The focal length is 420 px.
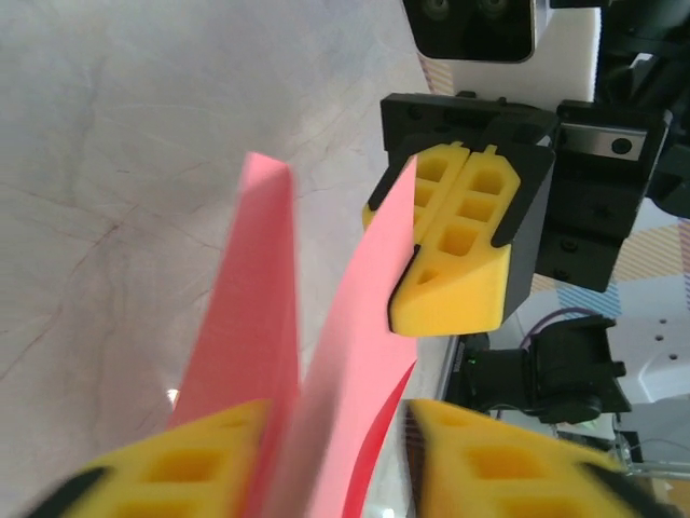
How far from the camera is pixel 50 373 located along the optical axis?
0.437ft

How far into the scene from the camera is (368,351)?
119mm

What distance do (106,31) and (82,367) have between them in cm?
13.2

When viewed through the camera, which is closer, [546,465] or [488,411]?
[546,465]

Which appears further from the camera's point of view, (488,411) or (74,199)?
(488,411)

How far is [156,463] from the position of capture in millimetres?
68

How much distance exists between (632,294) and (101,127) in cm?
70.3

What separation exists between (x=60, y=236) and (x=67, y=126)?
0.041 metres

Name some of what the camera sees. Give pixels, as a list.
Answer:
- upright paper layers (259,291)

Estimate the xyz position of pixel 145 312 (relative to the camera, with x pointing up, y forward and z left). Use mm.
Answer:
(-20, 165, 76)

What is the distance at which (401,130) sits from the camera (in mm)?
178

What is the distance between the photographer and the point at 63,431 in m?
0.134

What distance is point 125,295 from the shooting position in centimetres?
15.9

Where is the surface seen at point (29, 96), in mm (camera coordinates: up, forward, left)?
(55, 142, 105)

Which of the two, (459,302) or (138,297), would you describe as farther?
(138,297)

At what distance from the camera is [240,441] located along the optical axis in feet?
0.230

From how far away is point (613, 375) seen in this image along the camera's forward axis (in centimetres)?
35.4

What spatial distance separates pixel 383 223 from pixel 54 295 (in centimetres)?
11.2
